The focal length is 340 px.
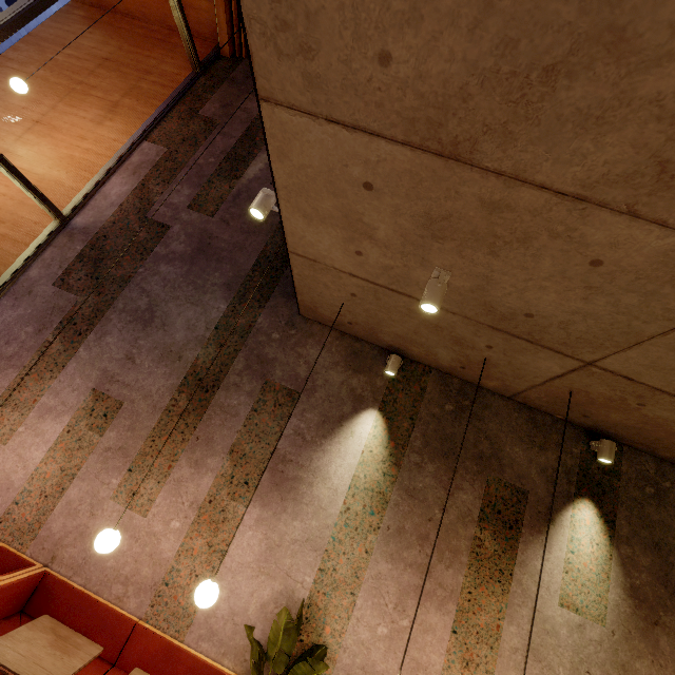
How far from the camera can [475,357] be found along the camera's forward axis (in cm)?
378

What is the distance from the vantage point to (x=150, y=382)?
441cm

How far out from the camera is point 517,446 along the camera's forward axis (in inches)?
166

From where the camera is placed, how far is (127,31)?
717cm

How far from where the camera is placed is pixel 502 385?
415cm

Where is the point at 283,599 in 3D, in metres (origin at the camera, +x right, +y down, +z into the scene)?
(-0.58, 2.78, 3.58)

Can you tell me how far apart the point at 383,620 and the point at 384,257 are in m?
3.70

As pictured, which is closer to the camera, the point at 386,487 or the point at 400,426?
the point at 386,487

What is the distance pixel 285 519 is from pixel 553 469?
3269mm

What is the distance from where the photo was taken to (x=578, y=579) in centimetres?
370

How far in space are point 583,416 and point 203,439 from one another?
15.0ft

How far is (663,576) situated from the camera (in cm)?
373

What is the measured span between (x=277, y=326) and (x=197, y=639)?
139 inches

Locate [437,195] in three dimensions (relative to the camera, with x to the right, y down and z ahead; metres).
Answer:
(0.62, -0.88, 2.10)

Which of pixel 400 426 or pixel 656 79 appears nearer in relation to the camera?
pixel 656 79

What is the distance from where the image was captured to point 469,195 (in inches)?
79.2

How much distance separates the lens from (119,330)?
4.67 metres

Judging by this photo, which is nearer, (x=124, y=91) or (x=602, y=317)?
(x=602, y=317)

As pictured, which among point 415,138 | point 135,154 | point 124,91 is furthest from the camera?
point 124,91

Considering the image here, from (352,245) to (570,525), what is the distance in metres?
4.04

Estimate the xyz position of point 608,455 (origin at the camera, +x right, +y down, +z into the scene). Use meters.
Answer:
(3.15, 1.37, 3.93)

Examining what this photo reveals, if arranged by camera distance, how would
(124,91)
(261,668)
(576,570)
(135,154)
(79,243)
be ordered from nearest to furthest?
(261,668), (576,570), (79,243), (135,154), (124,91)

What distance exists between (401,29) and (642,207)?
1.43 metres
